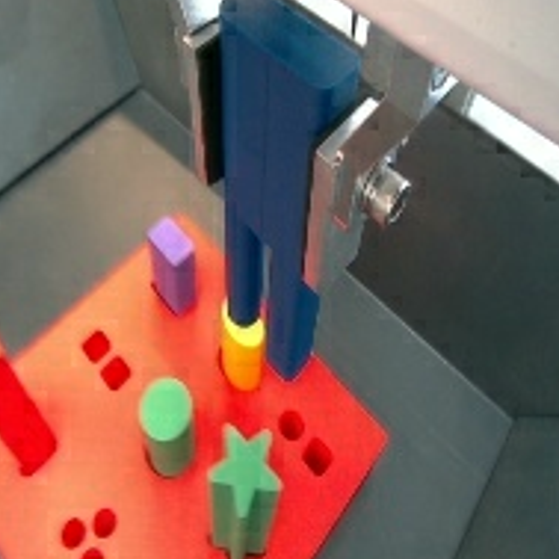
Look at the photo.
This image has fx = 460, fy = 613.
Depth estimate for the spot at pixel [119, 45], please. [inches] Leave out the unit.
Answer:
21.5
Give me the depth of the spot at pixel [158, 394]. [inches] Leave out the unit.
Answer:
11.2
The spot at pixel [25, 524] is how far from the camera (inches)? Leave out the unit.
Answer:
11.3
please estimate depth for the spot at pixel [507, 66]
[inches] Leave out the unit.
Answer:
2.6
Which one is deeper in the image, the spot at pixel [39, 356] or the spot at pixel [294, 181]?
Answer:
spot at pixel [39, 356]
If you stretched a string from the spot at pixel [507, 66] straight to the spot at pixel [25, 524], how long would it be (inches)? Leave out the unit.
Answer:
12.9
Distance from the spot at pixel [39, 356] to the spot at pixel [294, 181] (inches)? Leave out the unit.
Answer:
11.4
